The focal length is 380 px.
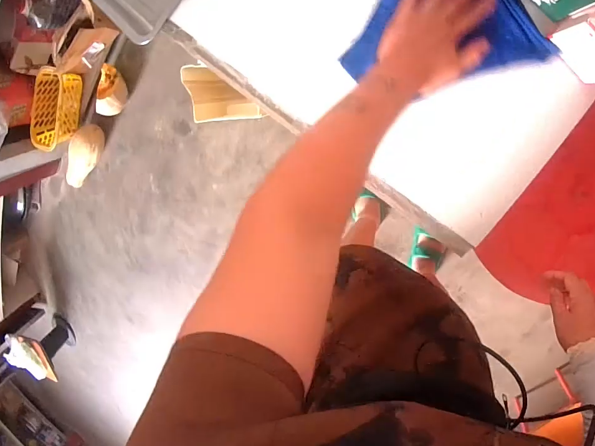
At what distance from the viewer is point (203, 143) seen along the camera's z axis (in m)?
1.300

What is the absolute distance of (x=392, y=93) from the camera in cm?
38.4

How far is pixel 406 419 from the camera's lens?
23.4 cm

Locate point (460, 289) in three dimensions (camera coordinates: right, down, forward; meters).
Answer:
(0.557, 0.239, 1.237)

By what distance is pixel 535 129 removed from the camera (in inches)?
16.36

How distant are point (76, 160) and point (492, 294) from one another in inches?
65.95

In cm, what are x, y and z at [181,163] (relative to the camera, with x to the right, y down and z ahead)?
(-43.6, -20.4, 135.3)

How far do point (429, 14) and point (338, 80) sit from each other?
0.147 metres

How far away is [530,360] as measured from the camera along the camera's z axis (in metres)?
1.186

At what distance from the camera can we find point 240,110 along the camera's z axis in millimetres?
1220

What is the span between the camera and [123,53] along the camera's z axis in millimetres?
1252

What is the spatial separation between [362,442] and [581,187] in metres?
0.688

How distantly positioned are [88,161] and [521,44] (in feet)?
4.859

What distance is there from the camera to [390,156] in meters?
0.481

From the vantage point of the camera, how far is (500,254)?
683 millimetres

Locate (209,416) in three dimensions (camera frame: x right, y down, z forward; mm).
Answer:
(-48, 91, 165)
